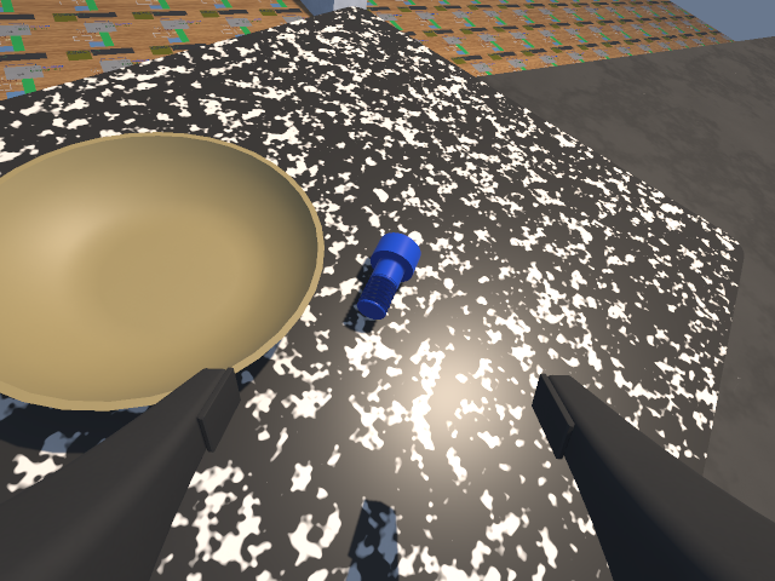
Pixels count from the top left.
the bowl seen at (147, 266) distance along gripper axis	3.3 inches
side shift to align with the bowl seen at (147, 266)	left 4.6 inches
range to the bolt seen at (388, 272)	7.3 inches
